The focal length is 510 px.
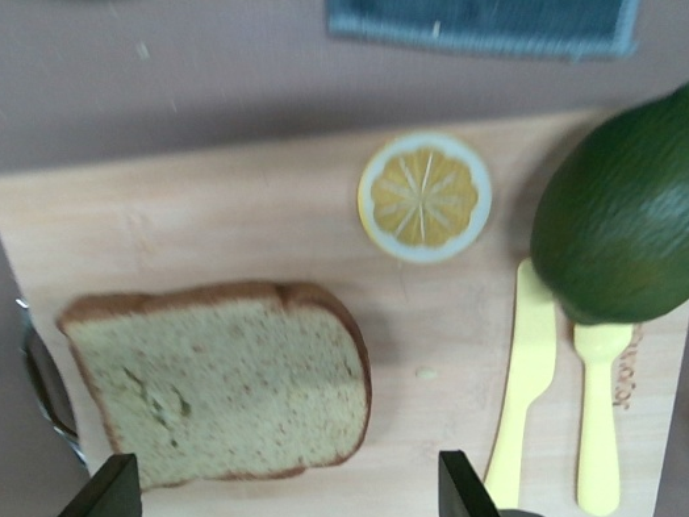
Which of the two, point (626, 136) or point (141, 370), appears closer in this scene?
point (626, 136)

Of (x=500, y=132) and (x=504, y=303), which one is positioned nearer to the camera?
(x=500, y=132)

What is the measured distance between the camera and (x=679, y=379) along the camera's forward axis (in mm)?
276

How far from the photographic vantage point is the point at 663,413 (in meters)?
0.271

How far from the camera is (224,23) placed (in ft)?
0.700

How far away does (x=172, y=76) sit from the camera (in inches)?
8.70

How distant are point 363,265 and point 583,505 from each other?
19.4 cm

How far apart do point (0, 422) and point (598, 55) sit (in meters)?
0.366

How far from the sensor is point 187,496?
301 mm

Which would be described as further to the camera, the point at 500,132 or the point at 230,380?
the point at 230,380

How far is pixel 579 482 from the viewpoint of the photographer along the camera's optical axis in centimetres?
28.6

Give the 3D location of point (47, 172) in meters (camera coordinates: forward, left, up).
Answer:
(0.231, 0.138, 0.040)

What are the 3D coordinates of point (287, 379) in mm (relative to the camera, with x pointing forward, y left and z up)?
(250, 28, -60)

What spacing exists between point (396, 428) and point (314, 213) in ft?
0.424

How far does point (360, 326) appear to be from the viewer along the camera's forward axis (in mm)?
257

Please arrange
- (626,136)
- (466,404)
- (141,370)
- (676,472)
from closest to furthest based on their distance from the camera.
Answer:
(626,136)
(141,370)
(466,404)
(676,472)

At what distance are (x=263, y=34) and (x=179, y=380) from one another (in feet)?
0.551

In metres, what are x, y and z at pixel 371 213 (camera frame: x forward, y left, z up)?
(0.232, -0.012, 0.020)

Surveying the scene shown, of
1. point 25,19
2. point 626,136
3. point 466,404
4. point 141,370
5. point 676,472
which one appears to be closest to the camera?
point 626,136

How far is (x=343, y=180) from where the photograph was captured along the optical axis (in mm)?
229

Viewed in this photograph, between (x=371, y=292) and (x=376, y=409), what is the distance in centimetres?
7.1

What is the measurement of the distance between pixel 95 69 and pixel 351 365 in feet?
0.582

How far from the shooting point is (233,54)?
21.8cm
